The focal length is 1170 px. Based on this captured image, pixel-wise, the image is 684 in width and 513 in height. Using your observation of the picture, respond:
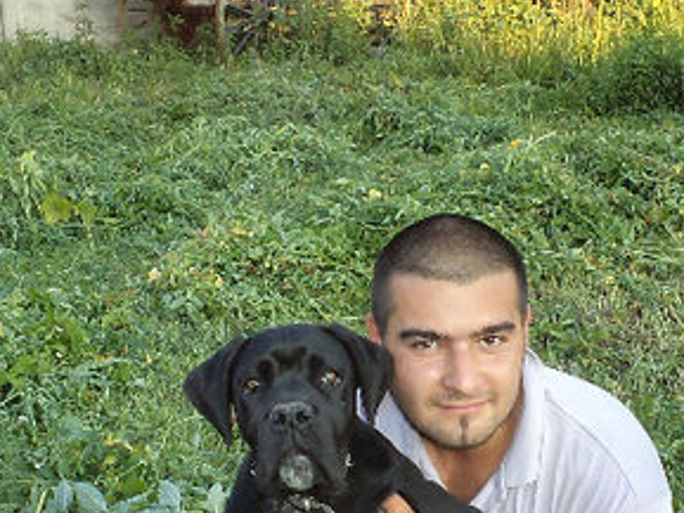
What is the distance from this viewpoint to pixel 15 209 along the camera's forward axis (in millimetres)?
7051

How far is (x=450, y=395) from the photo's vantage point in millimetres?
2555

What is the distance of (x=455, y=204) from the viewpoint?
666cm

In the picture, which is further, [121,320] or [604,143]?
[604,143]

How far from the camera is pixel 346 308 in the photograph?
19.3ft

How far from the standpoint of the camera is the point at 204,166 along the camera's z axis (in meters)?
7.80

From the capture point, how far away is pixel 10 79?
12.0 metres

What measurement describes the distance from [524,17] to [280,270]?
6.75 m

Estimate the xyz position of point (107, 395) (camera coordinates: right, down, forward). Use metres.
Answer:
(-0.96, 0.57, 4.76)

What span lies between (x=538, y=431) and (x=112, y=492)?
195 cm

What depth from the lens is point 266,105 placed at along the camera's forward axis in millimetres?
9937

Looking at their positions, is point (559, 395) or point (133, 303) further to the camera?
point (133, 303)

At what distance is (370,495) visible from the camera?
2522 mm

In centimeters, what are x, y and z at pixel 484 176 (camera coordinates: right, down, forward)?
(83, -46, 691)

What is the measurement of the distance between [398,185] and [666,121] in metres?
2.96

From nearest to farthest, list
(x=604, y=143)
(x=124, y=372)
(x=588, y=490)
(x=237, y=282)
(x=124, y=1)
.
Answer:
(x=588, y=490) < (x=124, y=372) < (x=237, y=282) < (x=604, y=143) < (x=124, y=1)

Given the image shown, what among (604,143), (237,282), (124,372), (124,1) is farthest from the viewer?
(124,1)

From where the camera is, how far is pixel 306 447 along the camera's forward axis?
2372 millimetres

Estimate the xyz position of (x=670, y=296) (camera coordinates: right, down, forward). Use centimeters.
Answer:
(162, 20, 576)

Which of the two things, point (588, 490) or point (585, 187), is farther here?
point (585, 187)

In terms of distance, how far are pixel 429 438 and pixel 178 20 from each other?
1152 centimetres

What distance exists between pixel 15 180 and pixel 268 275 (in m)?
2.00

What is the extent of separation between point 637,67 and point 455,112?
1857 mm
